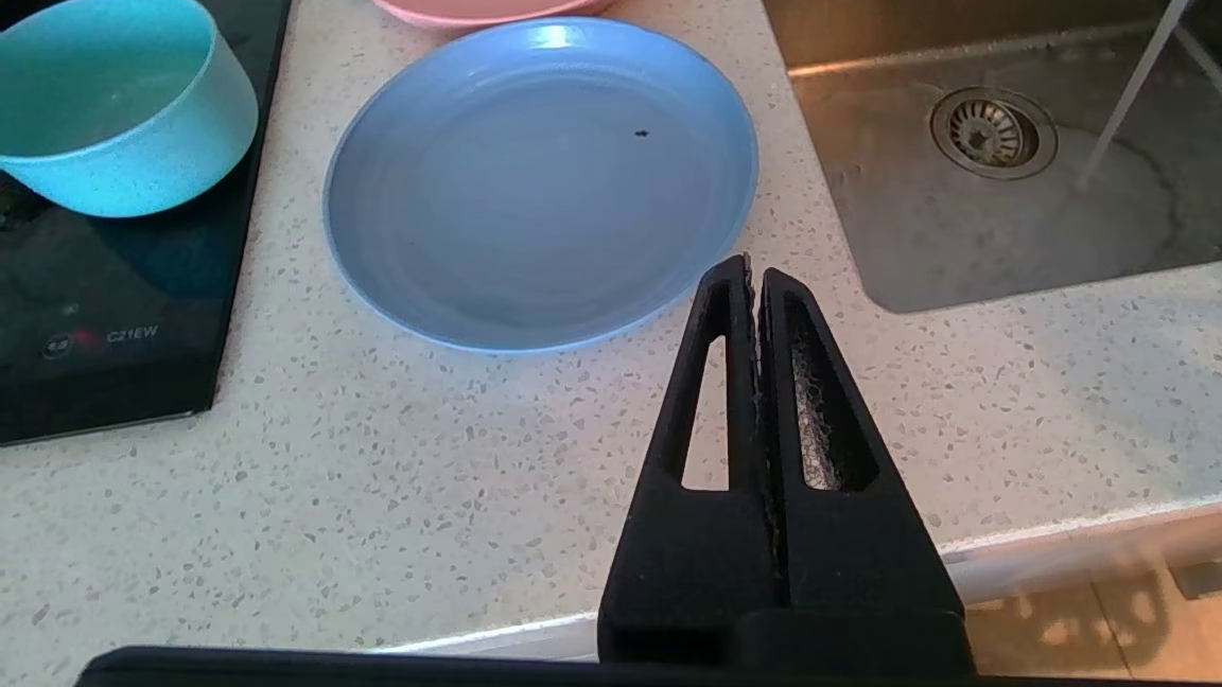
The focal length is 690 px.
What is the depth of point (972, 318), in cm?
30.6
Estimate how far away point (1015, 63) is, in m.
0.702
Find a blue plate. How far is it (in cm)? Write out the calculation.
Pixel: (541, 183)
Opposite edges: (323, 207), (757, 164)
Apparent size = √((757 − 323)² + (207 − 164)²) = 436 px
True size ≈ 20.0 cm
Depth = focal length × true size / apparent size = 690 × 20.0 / 436 = 31.7 cm
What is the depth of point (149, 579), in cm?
26.2
